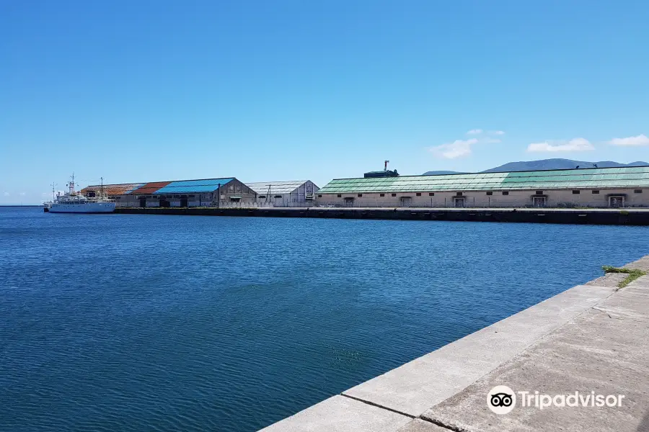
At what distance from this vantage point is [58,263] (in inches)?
1201

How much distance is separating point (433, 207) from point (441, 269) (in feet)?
185

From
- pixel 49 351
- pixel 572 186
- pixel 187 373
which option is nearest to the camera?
pixel 187 373

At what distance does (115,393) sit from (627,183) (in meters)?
71.3

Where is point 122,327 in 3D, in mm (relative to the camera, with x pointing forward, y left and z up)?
(14227, 6527, -3608)

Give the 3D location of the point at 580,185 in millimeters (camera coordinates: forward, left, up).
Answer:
(65625, -38190, 4579)

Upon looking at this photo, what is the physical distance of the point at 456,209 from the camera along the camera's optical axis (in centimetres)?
6894

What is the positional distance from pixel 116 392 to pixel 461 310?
10.6 m

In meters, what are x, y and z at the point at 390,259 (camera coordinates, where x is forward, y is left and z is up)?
(28.25, -4.24, -2.81)

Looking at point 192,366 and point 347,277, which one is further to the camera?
point 347,277

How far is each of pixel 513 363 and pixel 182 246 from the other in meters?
36.2

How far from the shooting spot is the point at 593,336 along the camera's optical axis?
863 cm

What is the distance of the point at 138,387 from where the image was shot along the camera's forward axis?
9688 mm

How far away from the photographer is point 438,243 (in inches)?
1481

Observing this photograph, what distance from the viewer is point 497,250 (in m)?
32.2

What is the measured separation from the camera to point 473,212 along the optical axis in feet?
216

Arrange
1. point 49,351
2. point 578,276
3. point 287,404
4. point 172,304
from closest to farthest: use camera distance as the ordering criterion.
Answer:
point 287,404 → point 49,351 → point 172,304 → point 578,276

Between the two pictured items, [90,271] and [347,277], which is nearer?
[347,277]

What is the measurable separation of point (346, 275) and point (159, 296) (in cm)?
917

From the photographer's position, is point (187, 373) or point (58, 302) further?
point (58, 302)

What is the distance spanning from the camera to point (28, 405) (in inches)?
359

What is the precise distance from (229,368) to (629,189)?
68.2m

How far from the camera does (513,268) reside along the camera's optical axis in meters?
23.9
